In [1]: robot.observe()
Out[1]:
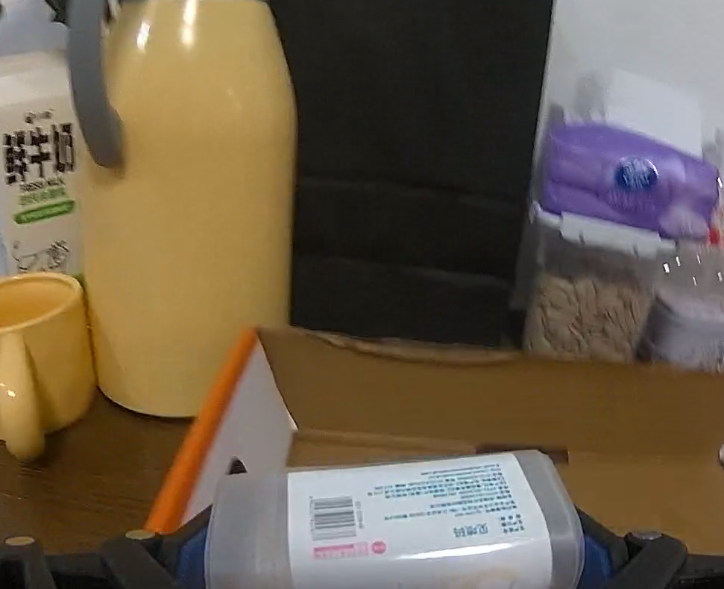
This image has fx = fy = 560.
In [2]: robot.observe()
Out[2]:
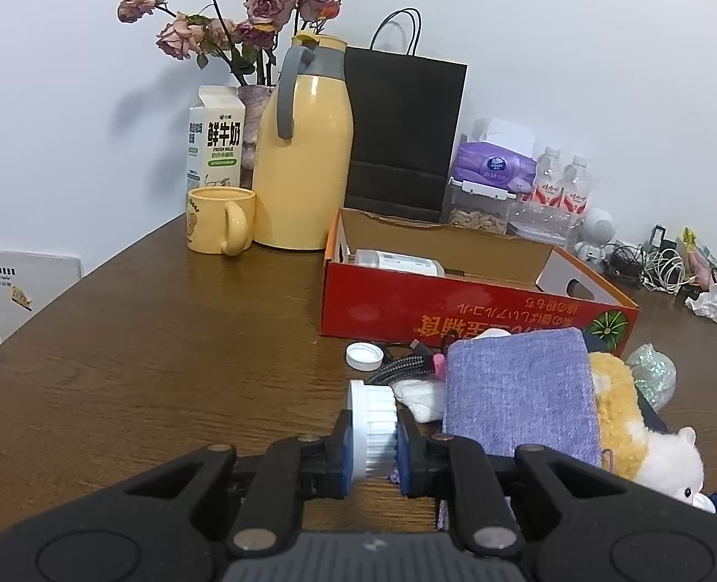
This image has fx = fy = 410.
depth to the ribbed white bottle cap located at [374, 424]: 0.121 m
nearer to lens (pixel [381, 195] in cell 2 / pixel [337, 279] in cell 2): pixel [337, 279] in cell 2
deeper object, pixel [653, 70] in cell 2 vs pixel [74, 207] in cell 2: pixel [74, 207] in cell 2
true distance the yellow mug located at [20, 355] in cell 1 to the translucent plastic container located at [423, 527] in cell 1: 0.250 m
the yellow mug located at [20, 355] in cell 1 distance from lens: 0.257 m
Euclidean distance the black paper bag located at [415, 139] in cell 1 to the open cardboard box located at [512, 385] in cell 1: 0.205 m
